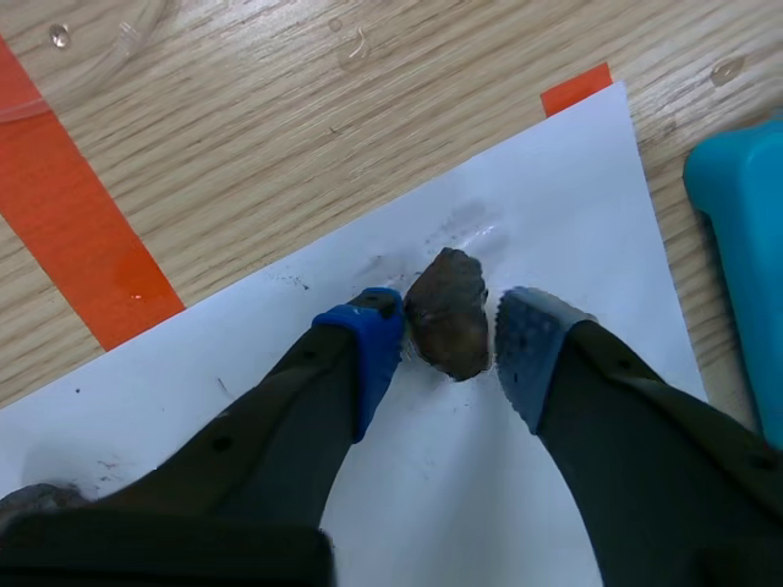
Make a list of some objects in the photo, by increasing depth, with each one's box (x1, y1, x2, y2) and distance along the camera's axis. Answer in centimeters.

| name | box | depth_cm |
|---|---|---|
| clear plastic object | [0, 0, 171, 122] | 9.2 |
| orange tape strip | [0, 38, 185, 350] | 9.6 |
| orange tape strip | [541, 62, 613, 117] | 11.5 |
| teal plastic object | [684, 116, 783, 449] | 11.6 |
| white paper sheet | [0, 83, 705, 587] | 13.3 |

